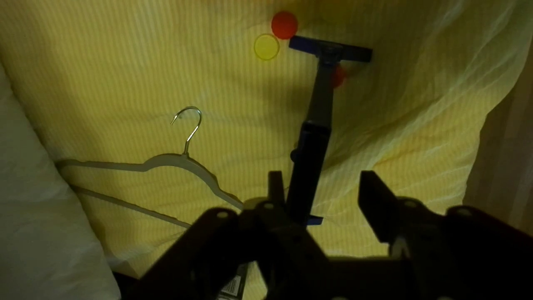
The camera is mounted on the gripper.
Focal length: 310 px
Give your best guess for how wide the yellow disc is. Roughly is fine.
3 cm, roughly.
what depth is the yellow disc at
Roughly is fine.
It's about 38 cm away.
